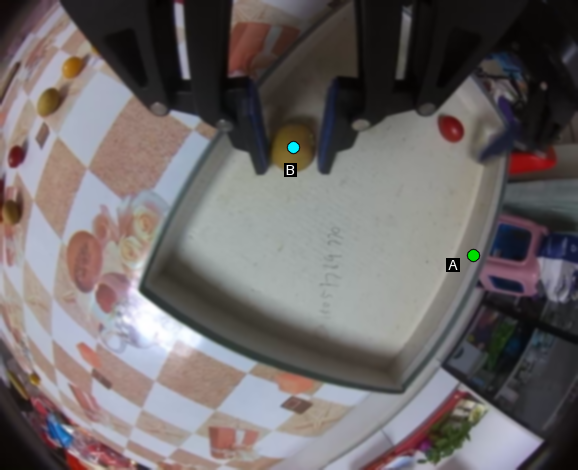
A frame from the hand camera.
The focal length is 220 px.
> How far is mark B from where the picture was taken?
~11.2 cm
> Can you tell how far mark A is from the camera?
~14.5 cm
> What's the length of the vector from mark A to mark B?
~17.2 cm
